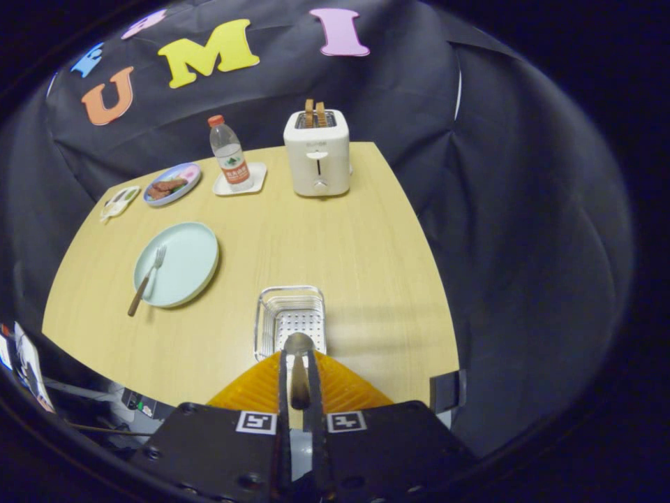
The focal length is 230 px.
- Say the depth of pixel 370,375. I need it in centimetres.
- Approximately 25.7 centimetres.
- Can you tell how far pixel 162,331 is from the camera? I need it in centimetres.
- 27.6 centimetres, roughly.
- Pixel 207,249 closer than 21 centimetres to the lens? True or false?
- False.
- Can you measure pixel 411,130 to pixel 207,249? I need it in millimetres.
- ~841 millimetres
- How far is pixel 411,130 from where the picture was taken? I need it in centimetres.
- It's 71.6 centimetres away.
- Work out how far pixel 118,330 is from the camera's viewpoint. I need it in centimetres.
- Roughly 25.5 centimetres from the viewpoint.
